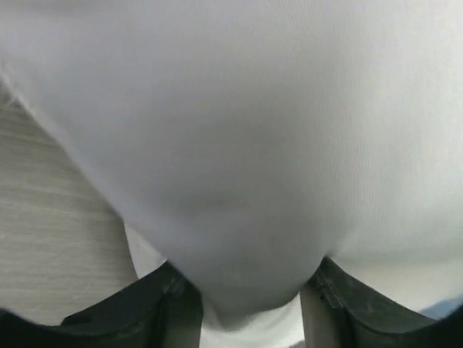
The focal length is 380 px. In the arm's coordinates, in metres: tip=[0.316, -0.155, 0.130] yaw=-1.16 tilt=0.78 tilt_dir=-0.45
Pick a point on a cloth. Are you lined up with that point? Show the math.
Cloth: pixel (319, 146)
Going straight down, the gripper lands at: (251, 249)
Gap right in the picture ≈ 0.016 m
Gap up in the picture ≈ 0.042 m
Picture right, in the arm's axes = (cos(yaw), sin(yaw)) = (cos(-1.16), sin(-1.16)) = (0.399, -0.917)
Picture up, in the arm's axes = (-sin(yaw), cos(yaw)) = (0.917, 0.399)
Move = gap right × picture right + gap up × picture up = 0.016 × (0.399, -0.917) + 0.042 × (0.917, 0.399) = (0.045, 0.002) m
New position = tip + move = (0.316, -0.155) + (0.045, 0.002) = (0.361, -0.153) m
Length of the move = √(0.045² + 0.002²) = 0.045 m
Lined up (within 0.02 m)? 0.045 ≥ 0.02, so no
